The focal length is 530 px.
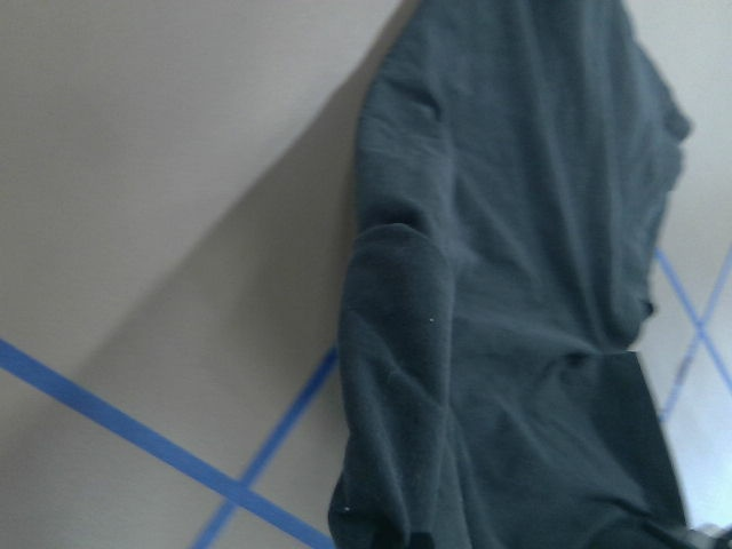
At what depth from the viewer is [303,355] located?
29.9 centimetres

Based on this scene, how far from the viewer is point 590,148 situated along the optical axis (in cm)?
40.9

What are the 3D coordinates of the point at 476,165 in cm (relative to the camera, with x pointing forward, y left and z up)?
(35.1, -7.2, 7.4)

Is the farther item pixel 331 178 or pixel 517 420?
pixel 517 420

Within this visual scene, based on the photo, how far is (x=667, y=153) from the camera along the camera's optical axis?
486mm

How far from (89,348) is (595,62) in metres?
0.395

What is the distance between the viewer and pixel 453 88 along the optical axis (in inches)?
13.31

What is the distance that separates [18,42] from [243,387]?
0.187m

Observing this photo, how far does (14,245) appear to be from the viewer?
0.226 m

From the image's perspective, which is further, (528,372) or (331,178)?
(528,372)

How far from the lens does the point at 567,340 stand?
15.55 inches

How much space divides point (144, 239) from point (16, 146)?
6.4 centimetres

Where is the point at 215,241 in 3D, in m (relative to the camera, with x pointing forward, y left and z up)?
(0.273, 0.077, 0.018)

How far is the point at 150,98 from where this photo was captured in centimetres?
25.6

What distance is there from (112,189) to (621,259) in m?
0.383

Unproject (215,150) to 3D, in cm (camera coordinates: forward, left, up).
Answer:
(27.4, 7.8, 6.6)

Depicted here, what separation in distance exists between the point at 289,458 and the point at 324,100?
20.3cm

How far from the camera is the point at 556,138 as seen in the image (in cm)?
38.8

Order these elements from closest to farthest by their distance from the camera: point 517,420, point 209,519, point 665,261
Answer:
1. point 209,519
2. point 517,420
3. point 665,261

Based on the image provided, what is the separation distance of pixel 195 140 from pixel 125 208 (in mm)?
49

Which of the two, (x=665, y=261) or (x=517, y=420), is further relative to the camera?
(x=665, y=261)

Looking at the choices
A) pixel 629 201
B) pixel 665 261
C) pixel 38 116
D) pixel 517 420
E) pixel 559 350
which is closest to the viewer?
pixel 38 116

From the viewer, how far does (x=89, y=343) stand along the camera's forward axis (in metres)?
0.239
